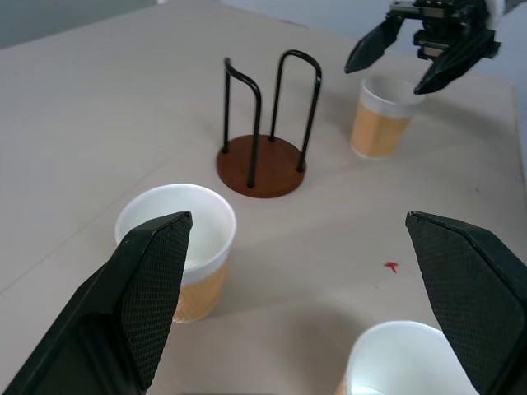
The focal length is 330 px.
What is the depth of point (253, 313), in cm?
26.1
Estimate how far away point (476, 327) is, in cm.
7.0
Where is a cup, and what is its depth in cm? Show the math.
Location: (389, 103)
Edge pixels: (356, 113), (408, 123)
Size in the image = √((408 − 356)² + (123 − 113)²) = 53 px
Actual size ≈ 6.2 cm
Depth = focal length × actual size ÷ size in the image = 330 × 6.2 ÷ 53 = 38.6 cm
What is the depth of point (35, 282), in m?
0.268
